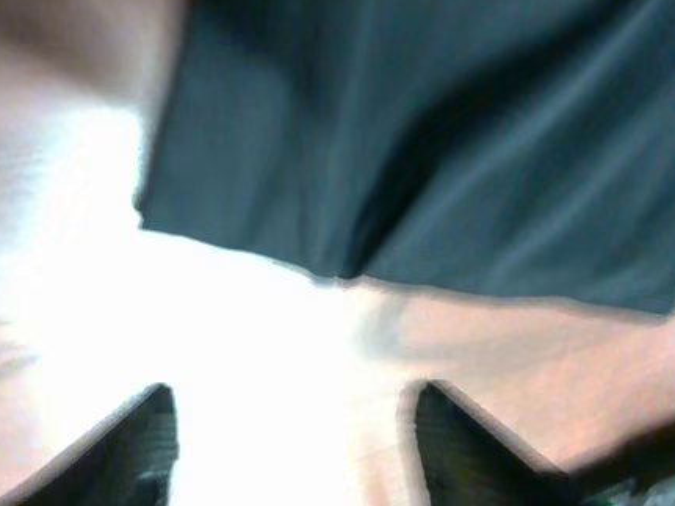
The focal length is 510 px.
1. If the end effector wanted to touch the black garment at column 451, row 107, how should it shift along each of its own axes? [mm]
54 mm right; 32 mm up; 104 mm forward.
